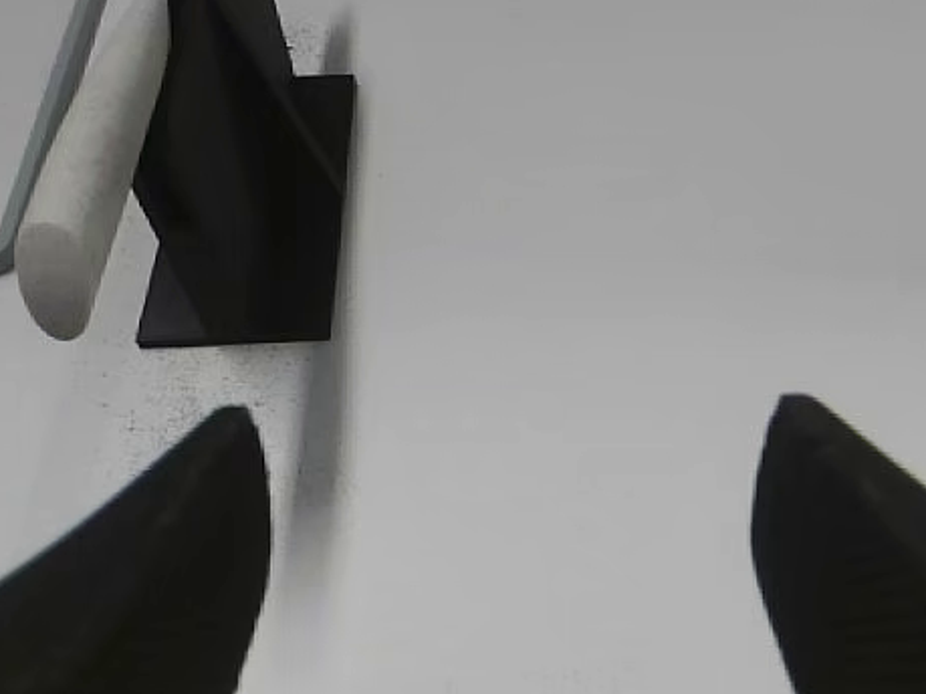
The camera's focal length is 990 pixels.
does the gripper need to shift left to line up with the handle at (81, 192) Yes.
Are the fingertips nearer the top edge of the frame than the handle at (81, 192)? No.
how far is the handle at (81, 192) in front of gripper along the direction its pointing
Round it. 6 in.
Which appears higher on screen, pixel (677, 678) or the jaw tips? The jaw tips.
